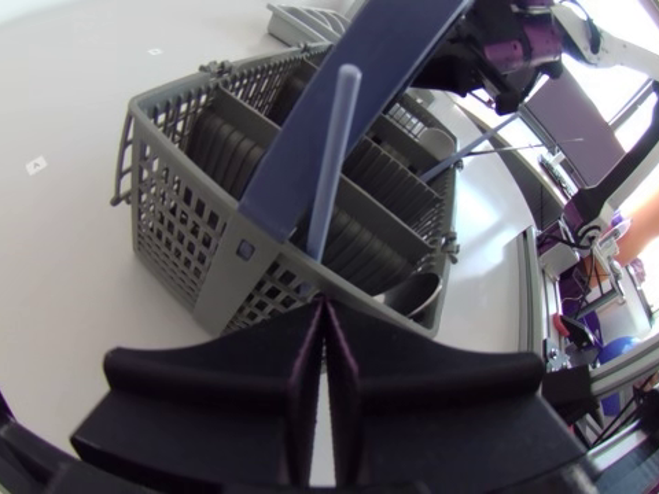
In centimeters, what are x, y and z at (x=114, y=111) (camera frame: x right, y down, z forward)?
(-20.5, -12.5, 22.4)

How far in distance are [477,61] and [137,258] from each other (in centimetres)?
30.9

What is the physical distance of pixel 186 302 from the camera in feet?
0.580

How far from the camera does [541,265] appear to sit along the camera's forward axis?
430mm

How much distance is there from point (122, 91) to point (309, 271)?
11.63 inches

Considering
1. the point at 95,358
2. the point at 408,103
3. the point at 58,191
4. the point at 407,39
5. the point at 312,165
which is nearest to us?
the point at 407,39

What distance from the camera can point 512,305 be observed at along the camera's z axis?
0.393 metres

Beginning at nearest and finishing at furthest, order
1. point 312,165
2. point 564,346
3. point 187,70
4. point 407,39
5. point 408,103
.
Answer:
point 407,39 < point 312,165 < point 408,103 < point 187,70 < point 564,346

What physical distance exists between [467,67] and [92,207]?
316 mm

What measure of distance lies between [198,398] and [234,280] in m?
0.098

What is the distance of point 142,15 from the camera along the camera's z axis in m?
0.330

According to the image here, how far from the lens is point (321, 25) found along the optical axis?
0.495 meters

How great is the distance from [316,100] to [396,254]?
11.6 cm

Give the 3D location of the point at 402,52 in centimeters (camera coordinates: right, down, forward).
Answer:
(2.1, -5.4, 7.3)

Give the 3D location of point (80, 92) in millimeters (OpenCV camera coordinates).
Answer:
(-253, -151, 210)

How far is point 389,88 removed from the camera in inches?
3.10

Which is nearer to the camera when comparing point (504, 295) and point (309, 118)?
point (309, 118)

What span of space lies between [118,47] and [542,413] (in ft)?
1.554

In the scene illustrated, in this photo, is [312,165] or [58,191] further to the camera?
[58,191]

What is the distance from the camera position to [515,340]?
0.352 meters

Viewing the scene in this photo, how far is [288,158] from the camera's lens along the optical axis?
0.306 feet

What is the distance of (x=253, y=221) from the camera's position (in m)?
0.108

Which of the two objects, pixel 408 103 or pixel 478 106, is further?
pixel 478 106
